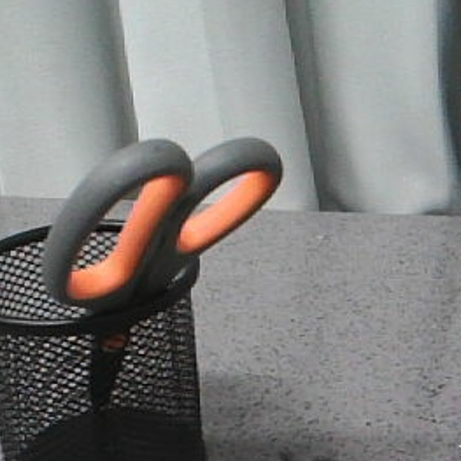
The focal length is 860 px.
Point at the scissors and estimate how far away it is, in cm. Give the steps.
Location: (163, 235)
Edges: (51, 295), (236, 139)
Span in the image = √((236 − 51)² + (295 − 139)²) = 242 px
Actual span ≈ 7.3 cm
Distance from the camera = focal length × actual span / span in the image = 860 × 7.3 / 242 = 25.9 cm
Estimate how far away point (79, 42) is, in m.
0.616
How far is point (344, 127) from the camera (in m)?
0.630
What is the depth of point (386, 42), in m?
0.593
